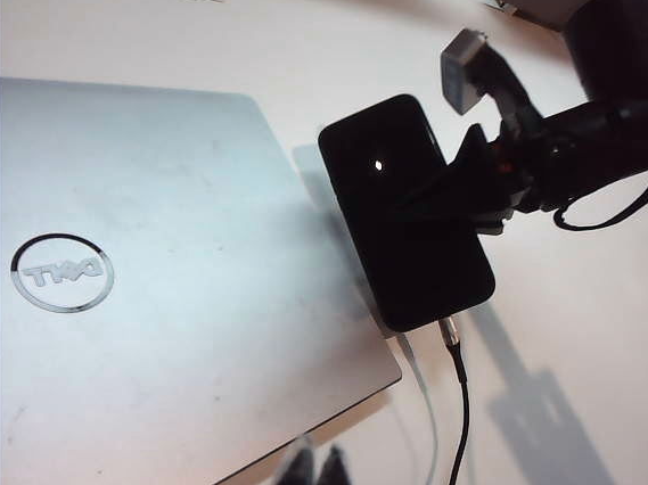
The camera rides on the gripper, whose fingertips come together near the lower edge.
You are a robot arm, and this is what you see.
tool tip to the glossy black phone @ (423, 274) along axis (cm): 23.2
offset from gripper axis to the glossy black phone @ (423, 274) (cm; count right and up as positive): (4.4, -9.7)
